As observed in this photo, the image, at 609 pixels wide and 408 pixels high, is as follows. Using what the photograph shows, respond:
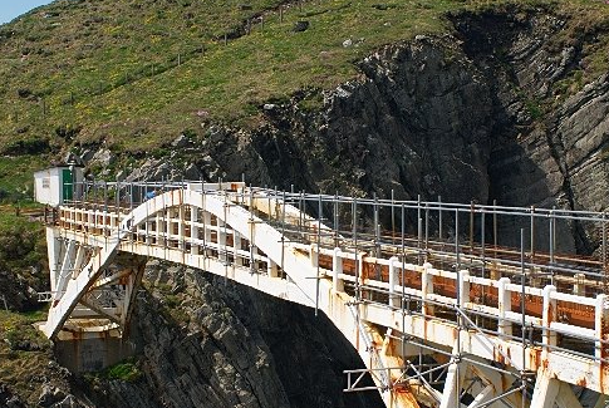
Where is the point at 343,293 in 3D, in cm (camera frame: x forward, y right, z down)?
(1574, 64, 145)

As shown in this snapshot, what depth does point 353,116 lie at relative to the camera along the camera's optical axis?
4374cm

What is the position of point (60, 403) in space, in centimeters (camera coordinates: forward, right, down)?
(2555, -639, 525)

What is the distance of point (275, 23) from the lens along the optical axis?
2385 inches

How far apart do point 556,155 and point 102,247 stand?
1159 inches

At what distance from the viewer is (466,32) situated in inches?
2117

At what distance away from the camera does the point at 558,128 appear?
164 feet

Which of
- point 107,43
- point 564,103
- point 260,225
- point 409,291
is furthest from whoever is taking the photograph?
point 107,43

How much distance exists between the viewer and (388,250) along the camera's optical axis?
54.7ft

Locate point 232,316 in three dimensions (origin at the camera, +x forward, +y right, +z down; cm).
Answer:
(3117, -229, 364)

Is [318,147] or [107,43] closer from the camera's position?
[318,147]

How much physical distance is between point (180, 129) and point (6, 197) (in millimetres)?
8344

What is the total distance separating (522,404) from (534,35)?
1778 inches

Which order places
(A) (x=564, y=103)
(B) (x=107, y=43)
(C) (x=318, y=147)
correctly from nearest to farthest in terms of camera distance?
1. (C) (x=318, y=147)
2. (A) (x=564, y=103)
3. (B) (x=107, y=43)

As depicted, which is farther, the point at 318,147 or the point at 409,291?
the point at 318,147

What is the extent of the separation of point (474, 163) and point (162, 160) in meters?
16.9

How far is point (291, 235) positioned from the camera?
1962cm

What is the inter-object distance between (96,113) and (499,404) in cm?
3846

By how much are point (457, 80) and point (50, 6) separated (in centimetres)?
3676

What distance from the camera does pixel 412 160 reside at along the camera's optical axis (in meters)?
44.3

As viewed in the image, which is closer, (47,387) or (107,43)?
(47,387)

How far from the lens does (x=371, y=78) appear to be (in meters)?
46.3

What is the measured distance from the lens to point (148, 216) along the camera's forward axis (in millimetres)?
24331
